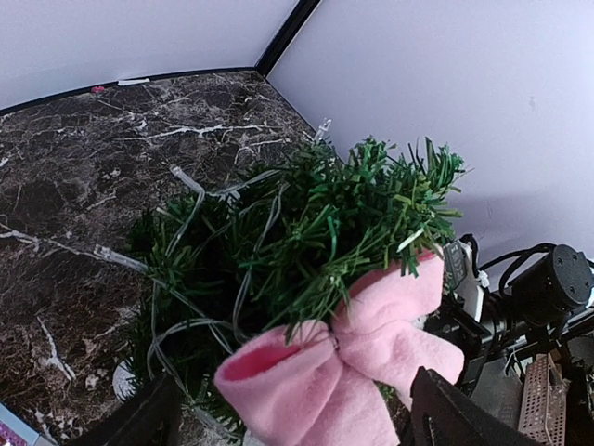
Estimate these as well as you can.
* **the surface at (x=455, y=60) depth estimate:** 52.0 centimetres
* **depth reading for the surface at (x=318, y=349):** 11.0 centimetres
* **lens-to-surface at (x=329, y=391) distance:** 10.9 centimetres
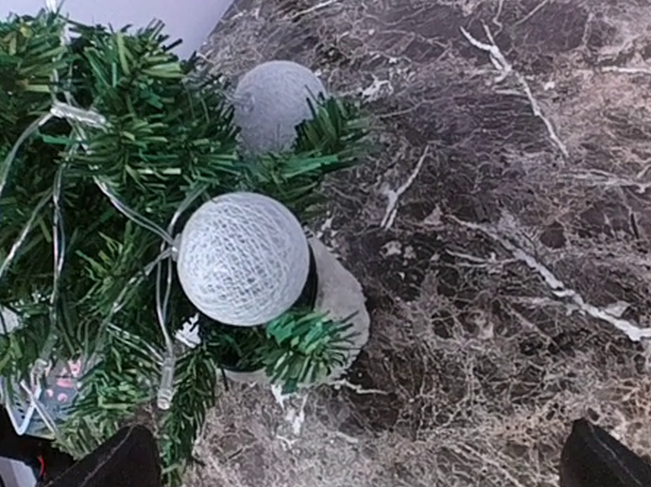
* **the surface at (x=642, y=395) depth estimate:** 20.7 centimetres
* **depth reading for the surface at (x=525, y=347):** 25.8 centimetres
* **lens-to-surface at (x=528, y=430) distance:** 23.7 centimetres
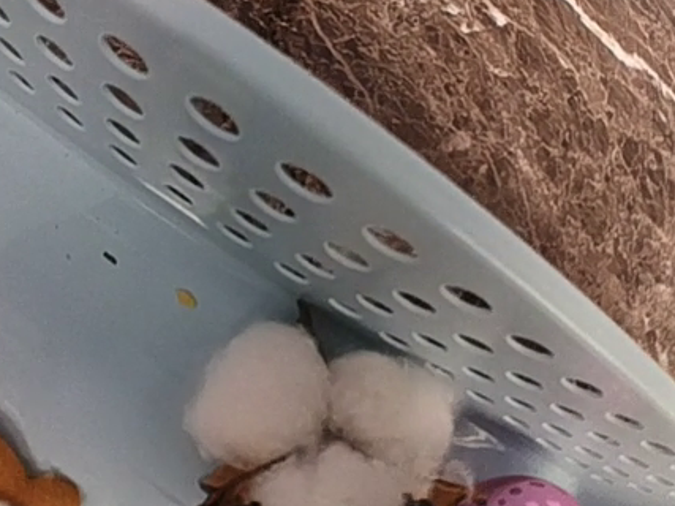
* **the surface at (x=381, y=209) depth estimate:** 7.1 centimetres
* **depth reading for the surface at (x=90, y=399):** 11.9 centimetres
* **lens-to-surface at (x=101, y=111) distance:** 9.1 centimetres
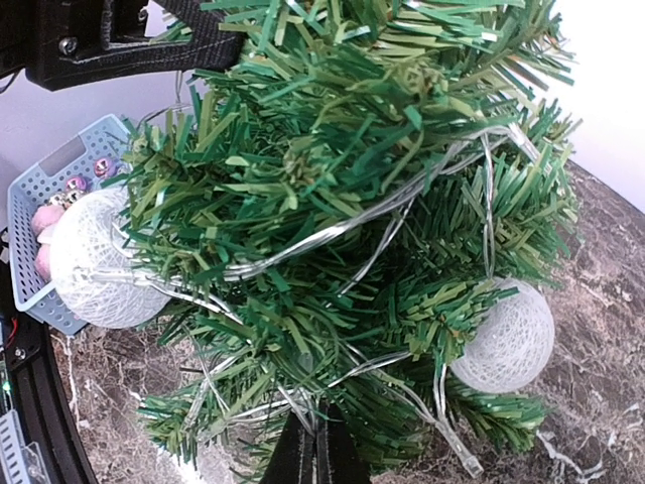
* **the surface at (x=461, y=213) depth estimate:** 9.6 centimetres
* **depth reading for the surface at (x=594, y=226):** 33.6 centimetres
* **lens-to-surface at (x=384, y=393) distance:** 10.4 centimetres
